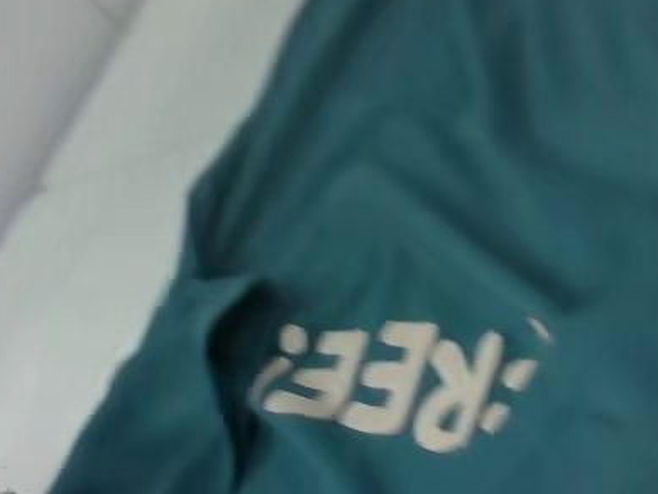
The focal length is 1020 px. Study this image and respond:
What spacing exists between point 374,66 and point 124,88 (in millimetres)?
403

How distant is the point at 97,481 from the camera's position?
20.34 inches

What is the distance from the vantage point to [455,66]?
1.786 ft

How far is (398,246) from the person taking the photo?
18.94 inches

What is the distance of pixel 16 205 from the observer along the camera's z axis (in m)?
0.980

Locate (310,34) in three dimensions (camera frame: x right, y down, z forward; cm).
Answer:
(-1.3, -14.4, 70.4)

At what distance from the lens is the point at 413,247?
47.2 centimetres

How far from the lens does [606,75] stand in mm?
449

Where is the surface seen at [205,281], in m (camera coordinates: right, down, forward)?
(-0.065, 0.018, 0.536)

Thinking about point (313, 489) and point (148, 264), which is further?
point (148, 264)

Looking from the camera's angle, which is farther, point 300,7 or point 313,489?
point 300,7

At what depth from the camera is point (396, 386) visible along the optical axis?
423 mm

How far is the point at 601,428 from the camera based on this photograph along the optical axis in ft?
1.053

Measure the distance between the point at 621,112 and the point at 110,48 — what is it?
73.3 centimetres

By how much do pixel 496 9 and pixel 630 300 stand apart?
236 mm

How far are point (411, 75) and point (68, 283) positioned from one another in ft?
1.079

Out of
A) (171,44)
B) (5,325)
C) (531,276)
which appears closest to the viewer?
(531,276)

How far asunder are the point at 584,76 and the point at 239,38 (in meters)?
0.408

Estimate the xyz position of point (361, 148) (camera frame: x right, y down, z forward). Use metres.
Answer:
(0.017, -0.054, 0.560)

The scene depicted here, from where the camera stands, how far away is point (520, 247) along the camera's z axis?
1.369 feet

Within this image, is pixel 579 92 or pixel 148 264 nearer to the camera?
pixel 579 92

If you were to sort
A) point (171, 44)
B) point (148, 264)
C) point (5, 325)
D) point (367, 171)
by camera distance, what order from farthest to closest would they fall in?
point (171, 44), point (5, 325), point (148, 264), point (367, 171)

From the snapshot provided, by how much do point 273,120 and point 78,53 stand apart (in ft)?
1.512
